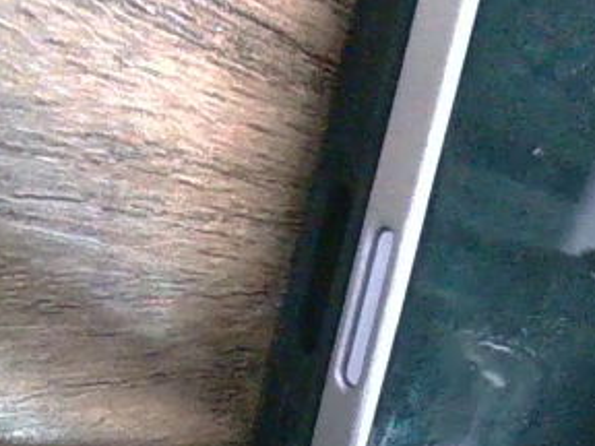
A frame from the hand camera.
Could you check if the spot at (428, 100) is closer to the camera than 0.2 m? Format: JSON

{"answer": true}

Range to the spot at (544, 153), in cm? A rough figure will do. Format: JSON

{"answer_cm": 10}

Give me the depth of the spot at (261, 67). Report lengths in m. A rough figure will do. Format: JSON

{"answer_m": 0.08}

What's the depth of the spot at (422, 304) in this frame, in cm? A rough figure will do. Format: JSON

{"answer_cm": 9}

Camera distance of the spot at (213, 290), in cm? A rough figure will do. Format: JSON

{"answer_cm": 9}

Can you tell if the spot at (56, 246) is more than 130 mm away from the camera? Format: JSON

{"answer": false}

